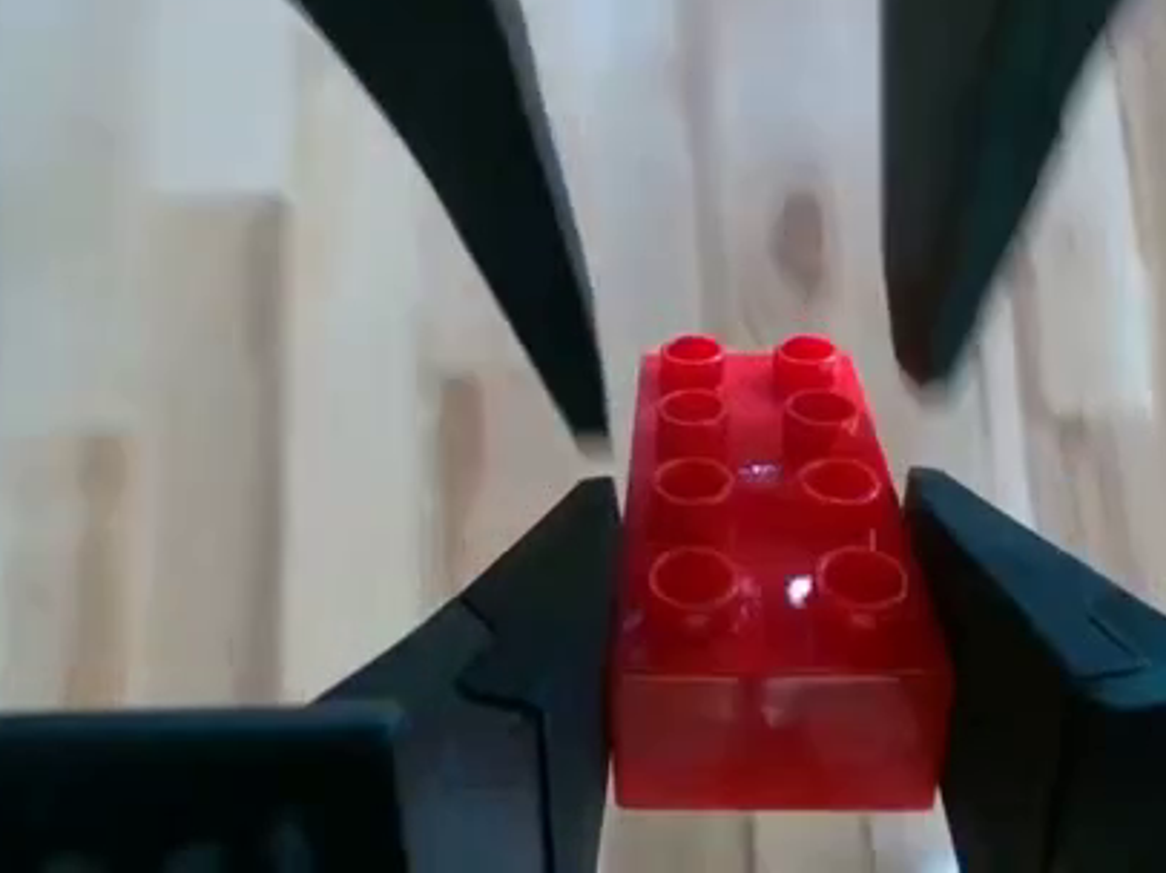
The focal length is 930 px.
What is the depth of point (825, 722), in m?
0.080
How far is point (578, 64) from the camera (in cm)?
29.0
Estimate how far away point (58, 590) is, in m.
0.256
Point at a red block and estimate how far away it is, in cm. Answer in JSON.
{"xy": [782, 673], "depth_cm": 7.9}
